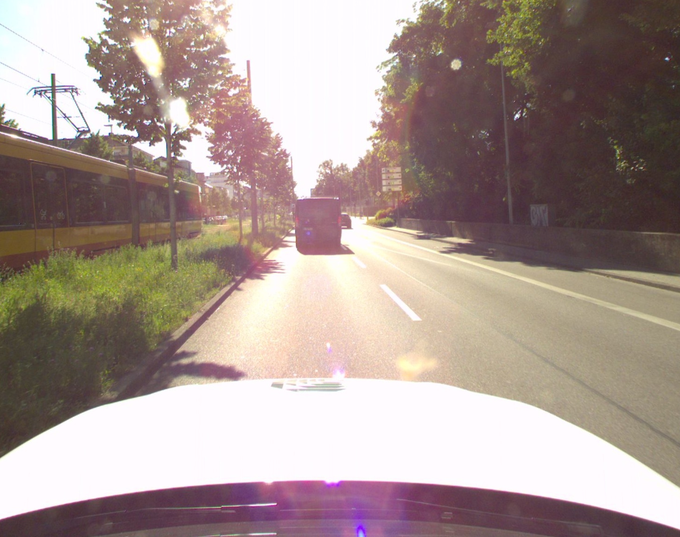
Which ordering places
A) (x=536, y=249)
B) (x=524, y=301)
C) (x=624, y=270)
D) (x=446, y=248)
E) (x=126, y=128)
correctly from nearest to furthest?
(x=524, y=301) < (x=126, y=128) < (x=624, y=270) < (x=536, y=249) < (x=446, y=248)

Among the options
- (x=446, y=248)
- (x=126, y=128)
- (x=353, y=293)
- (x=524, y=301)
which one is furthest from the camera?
(x=446, y=248)

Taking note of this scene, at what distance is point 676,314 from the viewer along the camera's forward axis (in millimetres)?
6846

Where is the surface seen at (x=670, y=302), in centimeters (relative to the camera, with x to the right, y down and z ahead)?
(513, 47, 768)

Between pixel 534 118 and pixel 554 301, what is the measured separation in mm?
10941

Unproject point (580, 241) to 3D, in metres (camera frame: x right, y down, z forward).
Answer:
(6.58, -0.82, 13.12)

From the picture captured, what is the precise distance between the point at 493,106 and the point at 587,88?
20.0ft

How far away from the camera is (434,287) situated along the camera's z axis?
914 cm

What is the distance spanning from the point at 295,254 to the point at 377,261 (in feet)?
13.0

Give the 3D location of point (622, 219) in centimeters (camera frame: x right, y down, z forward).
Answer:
(731, -132, 1239)

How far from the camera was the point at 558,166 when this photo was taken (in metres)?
14.3

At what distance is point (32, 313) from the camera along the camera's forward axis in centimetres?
503

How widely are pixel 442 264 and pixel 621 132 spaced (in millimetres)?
5571

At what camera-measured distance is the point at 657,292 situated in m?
8.44

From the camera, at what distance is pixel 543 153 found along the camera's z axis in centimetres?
1430

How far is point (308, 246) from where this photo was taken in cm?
2015

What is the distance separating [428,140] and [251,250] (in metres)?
12.6

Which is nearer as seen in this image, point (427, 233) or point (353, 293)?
point (353, 293)

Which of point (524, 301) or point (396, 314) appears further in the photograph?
point (524, 301)

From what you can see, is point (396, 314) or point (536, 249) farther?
point (536, 249)

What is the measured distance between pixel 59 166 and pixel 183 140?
3.65 metres

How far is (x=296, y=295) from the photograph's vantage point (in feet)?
27.1

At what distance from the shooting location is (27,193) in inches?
414
